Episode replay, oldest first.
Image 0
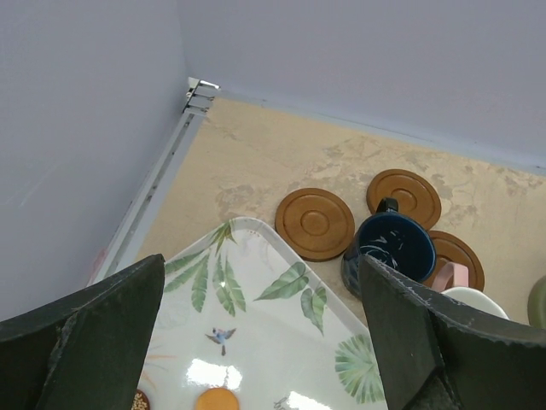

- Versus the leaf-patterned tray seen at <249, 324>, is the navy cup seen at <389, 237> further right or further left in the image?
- Right
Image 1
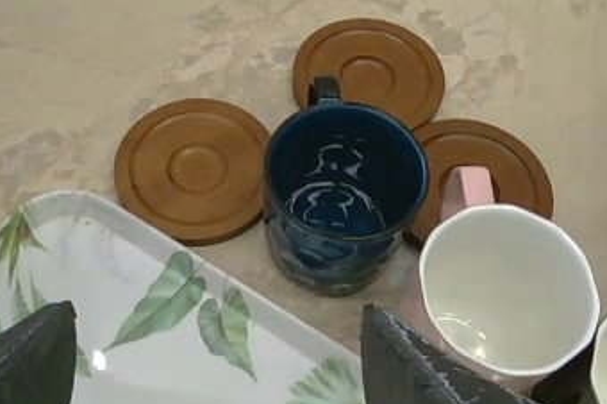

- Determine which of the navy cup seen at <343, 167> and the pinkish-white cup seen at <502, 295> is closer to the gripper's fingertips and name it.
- The pinkish-white cup
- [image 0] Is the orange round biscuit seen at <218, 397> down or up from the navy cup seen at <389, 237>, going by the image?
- Down
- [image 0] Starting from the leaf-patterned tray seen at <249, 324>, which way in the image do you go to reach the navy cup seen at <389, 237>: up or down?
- Up
